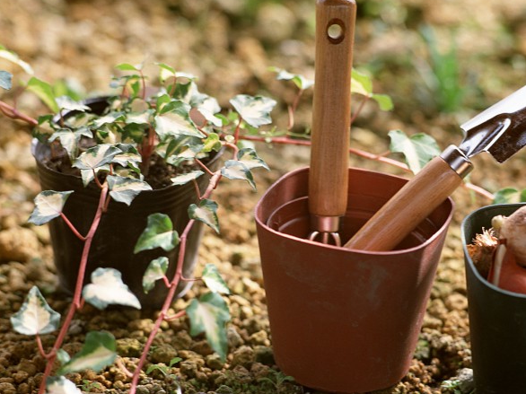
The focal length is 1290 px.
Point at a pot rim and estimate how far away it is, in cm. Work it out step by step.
Position in the image: (343, 249)
Edge pixels: (255, 205), (447, 227)
Span in pixels = √((447 - 255)² + (227 - 205)²) = 193 px
True span ≈ 12.2 cm
Distance = focal length × true span / span in pixels = 1290 × 12.2 / 193 = 81.5 cm
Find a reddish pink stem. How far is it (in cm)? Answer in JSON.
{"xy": [161, 314], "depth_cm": 75.4}
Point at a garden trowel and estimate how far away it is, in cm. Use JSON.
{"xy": [477, 139], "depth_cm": 79.9}
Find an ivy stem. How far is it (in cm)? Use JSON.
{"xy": [64, 334], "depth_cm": 74.9}
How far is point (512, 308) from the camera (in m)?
0.756
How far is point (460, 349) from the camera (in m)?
0.893
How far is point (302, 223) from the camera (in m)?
0.857
